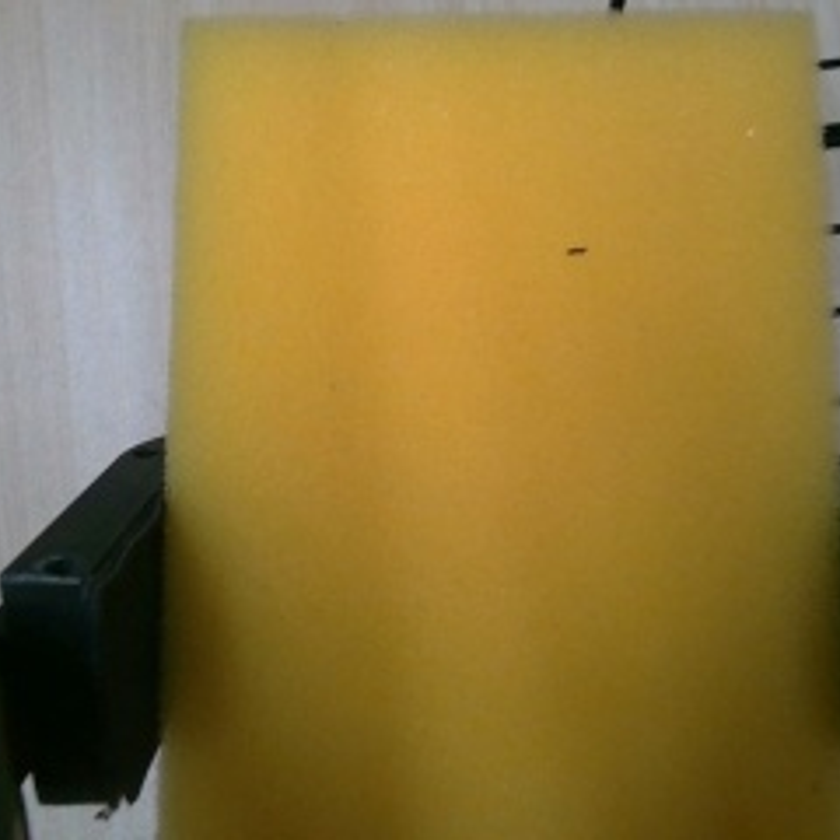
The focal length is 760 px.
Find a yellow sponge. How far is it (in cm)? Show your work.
Location: (505, 628)
Edge pixels: (169, 427), (834, 427)
Size in pixels = 834 − 169 = 665 px
Actual size ≈ 6.6 cm
Distance from the camera = focal length × actual size ÷ size in pixels = 760 × 6.6 ÷ 665 = 7.5 cm
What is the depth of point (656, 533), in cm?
7.3
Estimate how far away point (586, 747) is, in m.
0.072
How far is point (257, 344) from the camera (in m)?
0.074
